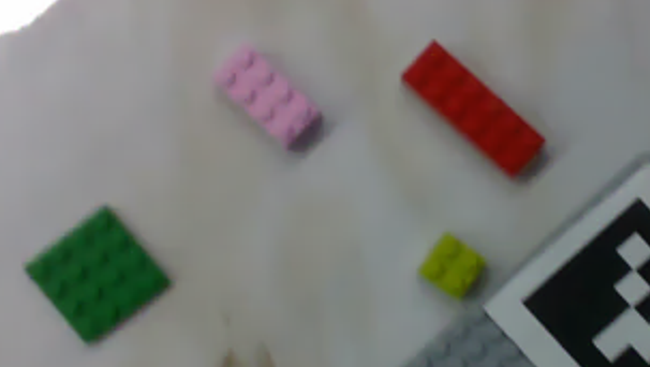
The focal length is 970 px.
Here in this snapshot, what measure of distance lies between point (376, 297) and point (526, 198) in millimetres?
57

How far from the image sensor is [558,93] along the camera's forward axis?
0.304 meters

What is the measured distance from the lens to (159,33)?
31.5 cm

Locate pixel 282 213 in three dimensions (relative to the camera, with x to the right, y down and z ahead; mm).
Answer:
(-13, 10, 309)

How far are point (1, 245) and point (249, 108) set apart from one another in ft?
0.288

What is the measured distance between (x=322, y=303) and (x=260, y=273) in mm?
22

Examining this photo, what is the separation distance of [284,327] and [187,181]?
5.5 cm

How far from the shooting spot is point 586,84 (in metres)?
0.304

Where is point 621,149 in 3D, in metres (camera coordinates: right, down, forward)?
(0.094, -0.011, 0.300)

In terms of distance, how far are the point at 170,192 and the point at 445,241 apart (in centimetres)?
8.7

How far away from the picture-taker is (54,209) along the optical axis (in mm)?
314

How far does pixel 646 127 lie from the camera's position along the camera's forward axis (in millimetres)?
300

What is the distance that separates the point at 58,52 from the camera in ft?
1.041

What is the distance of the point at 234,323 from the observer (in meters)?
0.308

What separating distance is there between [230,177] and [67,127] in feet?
0.171

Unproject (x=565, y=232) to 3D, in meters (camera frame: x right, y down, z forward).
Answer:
(0.076, 0.015, 0.300)

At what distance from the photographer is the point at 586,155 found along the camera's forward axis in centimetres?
30.1

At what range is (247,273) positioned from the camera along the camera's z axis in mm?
309
